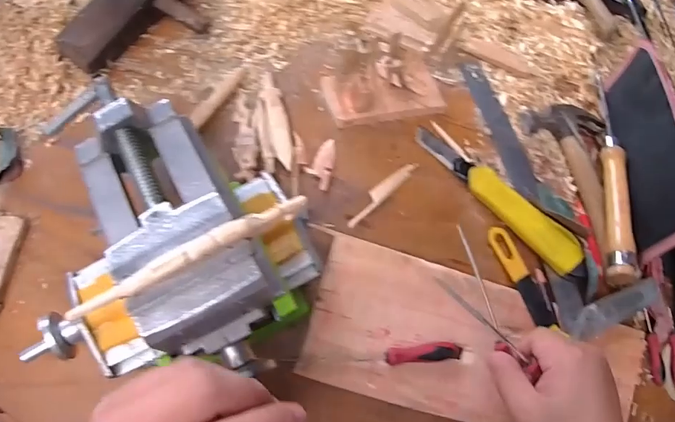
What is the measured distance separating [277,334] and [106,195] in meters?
0.169

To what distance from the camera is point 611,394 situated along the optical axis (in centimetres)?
24.3

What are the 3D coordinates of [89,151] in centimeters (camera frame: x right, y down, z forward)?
(-16.7, -4.2, 26.7)

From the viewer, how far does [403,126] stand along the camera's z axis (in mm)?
416

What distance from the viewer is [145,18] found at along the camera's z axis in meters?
0.419

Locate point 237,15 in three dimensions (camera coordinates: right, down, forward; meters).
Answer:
(-0.102, -0.214, 0.443)

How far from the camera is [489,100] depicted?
433 millimetres

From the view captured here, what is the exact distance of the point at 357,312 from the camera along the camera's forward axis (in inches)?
13.25

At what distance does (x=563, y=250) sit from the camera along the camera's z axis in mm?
361

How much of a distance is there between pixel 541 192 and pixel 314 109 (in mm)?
230

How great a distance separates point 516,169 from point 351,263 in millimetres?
191

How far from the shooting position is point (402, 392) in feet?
1.049

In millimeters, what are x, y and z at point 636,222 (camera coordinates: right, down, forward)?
(300, 11, 369)

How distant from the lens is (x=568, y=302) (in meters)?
0.351

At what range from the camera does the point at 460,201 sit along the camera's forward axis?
395mm

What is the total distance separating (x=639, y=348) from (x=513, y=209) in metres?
0.194
